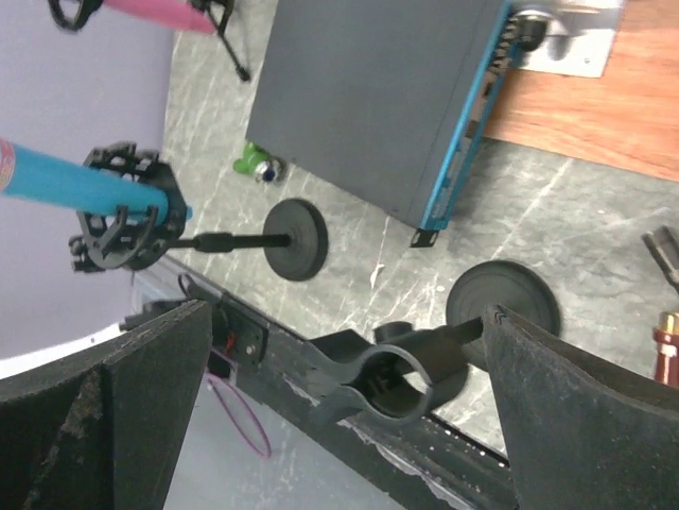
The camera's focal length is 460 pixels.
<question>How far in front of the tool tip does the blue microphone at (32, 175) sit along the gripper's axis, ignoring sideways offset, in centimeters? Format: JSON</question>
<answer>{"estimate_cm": 14}</answer>
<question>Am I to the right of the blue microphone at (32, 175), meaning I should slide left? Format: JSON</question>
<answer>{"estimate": true}</answer>
